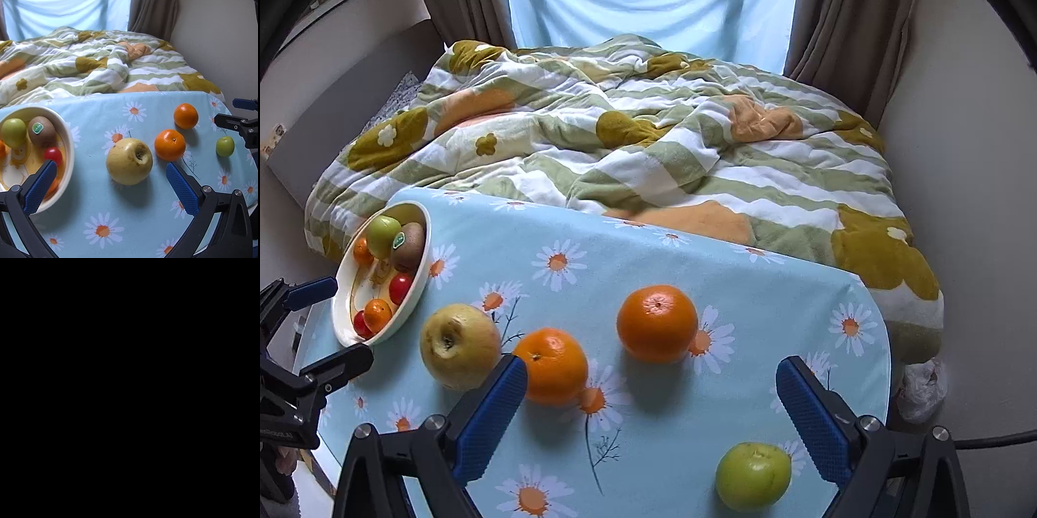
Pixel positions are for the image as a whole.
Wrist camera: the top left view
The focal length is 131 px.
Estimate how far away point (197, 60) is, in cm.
80.2
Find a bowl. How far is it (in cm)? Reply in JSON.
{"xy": [68, 142], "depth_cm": 19.7}
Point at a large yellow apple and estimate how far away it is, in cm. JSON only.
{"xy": [129, 161], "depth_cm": 16.1}
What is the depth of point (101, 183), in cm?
19.7
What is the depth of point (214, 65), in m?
0.645
